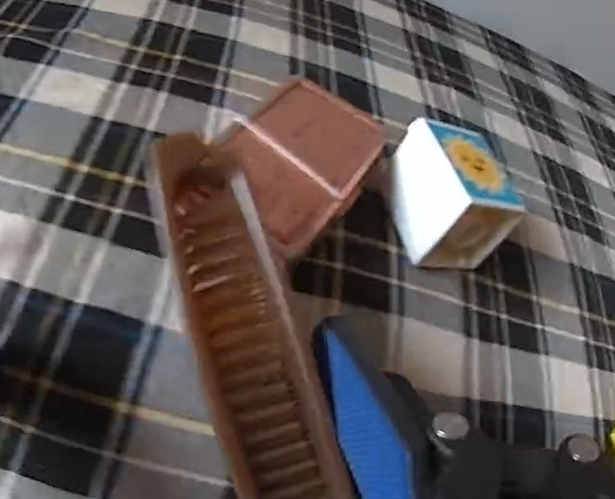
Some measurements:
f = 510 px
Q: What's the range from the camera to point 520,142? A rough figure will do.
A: 10 inches
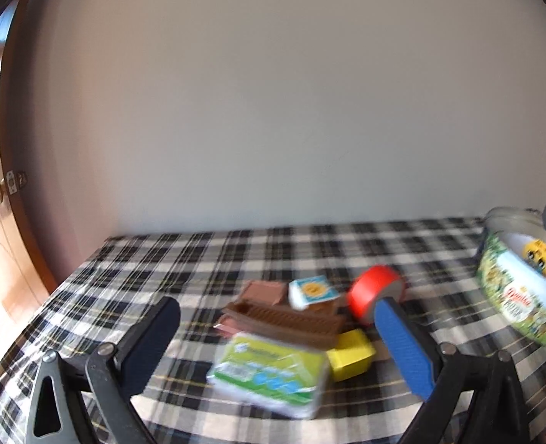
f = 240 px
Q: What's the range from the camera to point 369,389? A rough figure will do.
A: 5 inches
